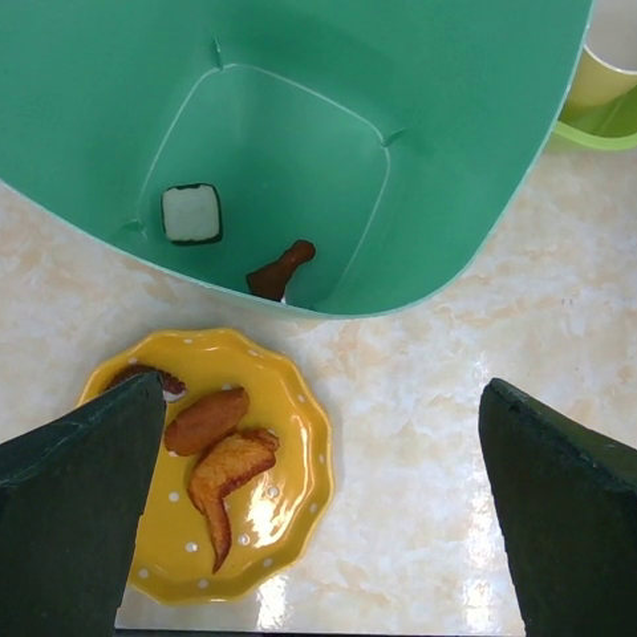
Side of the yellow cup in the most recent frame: right.
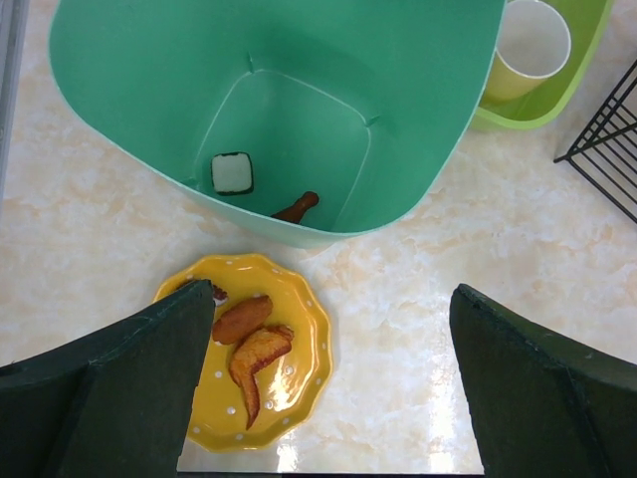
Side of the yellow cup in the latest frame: right.
